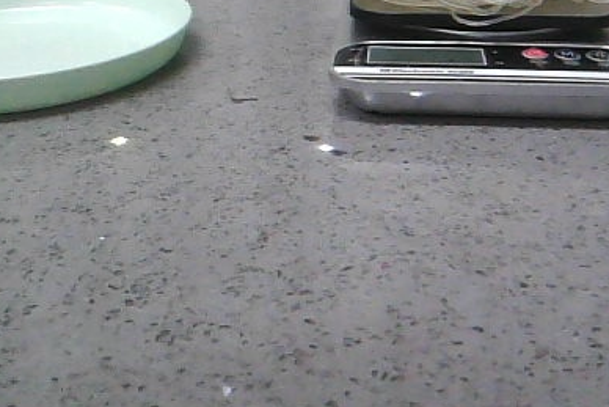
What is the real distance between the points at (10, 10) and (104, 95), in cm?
17.2
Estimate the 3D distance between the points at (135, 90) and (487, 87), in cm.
16.9
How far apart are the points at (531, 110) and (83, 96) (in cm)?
20.1
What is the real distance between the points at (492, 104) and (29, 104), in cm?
20.3
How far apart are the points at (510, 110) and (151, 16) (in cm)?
24.1
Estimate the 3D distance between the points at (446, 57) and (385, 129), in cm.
5.1
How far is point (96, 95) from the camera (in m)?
0.36
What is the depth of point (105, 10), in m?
0.49
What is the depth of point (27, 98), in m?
0.34
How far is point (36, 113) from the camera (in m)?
0.34
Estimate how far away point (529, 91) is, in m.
0.32
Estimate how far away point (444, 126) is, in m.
0.34
